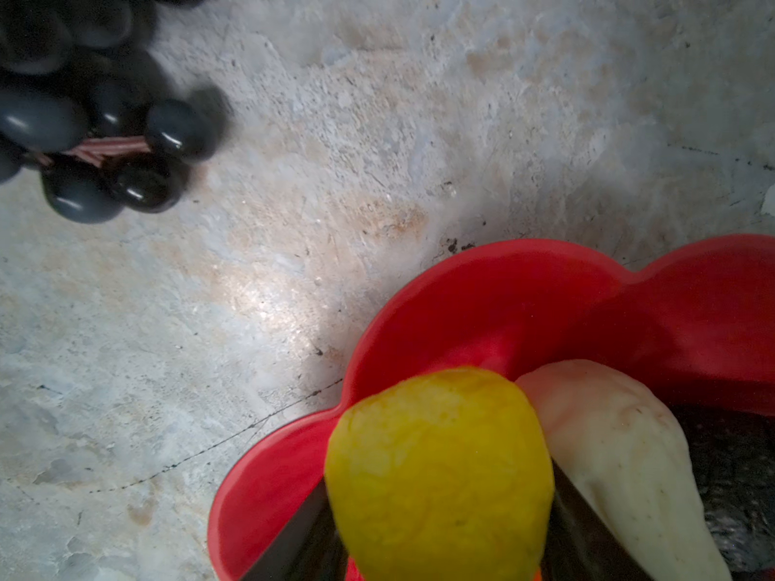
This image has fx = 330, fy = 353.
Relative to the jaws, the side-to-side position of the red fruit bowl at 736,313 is 101 mm to the right.
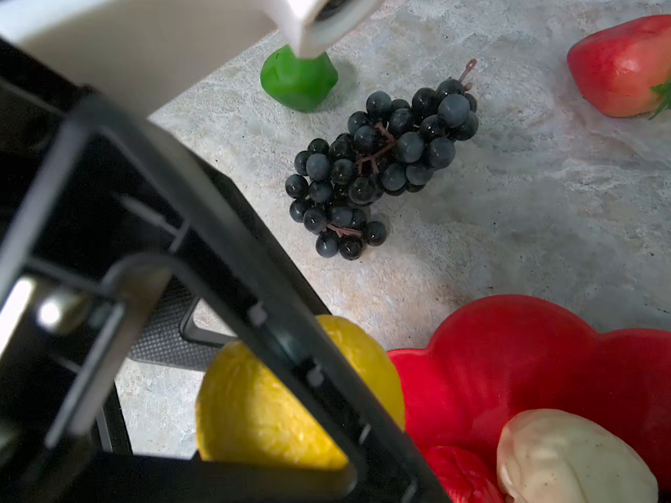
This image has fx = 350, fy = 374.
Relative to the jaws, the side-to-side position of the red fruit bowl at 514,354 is 126 mm to the right.
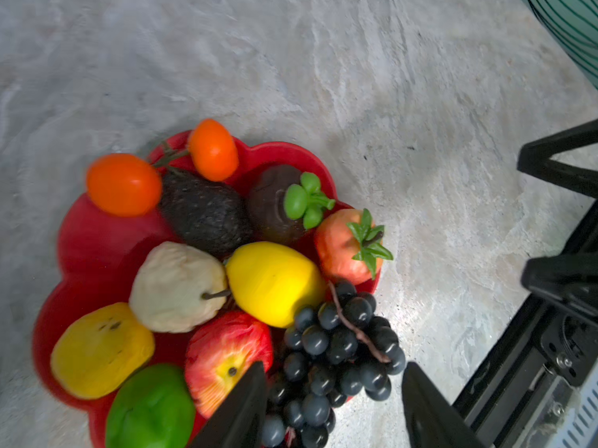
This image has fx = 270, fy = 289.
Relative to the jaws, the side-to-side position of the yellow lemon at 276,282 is 43 mm to the left.
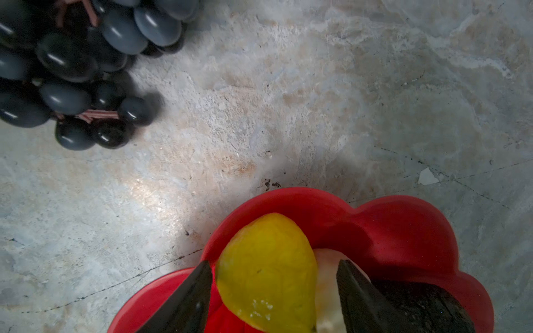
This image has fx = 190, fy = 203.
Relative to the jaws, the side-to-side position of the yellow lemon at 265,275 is 3 mm to the left.
